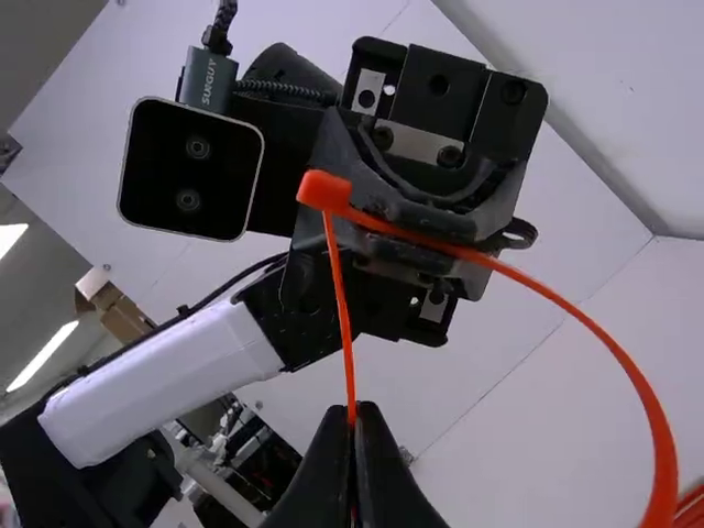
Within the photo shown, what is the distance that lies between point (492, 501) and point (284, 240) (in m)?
0.539

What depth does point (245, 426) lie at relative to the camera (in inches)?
71.64

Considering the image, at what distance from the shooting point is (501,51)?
2.459 feet

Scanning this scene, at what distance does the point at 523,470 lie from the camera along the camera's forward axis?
0.610 metres

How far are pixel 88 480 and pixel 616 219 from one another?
2.806 feet

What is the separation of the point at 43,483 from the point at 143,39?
0.738 m

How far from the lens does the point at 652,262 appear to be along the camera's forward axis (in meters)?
0.734

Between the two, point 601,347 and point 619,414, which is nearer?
point 619,414

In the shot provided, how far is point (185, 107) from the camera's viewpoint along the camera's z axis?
0.446 ft

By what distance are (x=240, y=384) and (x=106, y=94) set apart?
735mm

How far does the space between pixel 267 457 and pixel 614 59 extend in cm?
185.3

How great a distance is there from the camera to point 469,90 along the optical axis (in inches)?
5.55

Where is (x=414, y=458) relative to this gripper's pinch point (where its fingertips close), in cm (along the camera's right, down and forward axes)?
(12.0, 34.2, 76.2)

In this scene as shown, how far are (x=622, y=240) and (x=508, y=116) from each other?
787mm

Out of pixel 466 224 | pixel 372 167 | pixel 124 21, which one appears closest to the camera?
pixel 466 224

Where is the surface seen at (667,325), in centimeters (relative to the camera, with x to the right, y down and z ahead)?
(44.4, 7.9, 60.4)

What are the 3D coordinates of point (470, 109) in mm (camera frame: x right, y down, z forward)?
(38, -53, 142)

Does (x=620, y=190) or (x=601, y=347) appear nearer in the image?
(x=601, y=347)

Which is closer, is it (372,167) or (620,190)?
(372,167)

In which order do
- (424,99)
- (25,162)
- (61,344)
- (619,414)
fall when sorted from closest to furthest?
(424,99) → (619,414) → (25,162) → (61,344)

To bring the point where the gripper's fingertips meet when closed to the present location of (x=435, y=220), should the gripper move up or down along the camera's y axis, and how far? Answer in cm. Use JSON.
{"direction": "up", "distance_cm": 4.3}

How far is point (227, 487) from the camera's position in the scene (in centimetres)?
113.9

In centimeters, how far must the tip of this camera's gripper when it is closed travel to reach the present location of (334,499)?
3.7

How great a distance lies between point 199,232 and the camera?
0.486 feet

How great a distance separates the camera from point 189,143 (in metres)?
0.140

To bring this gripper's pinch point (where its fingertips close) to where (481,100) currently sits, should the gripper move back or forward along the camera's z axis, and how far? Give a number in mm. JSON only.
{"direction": "forward", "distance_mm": 44}

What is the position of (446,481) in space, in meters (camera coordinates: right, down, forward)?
(0.157, 0.360, 0.728)
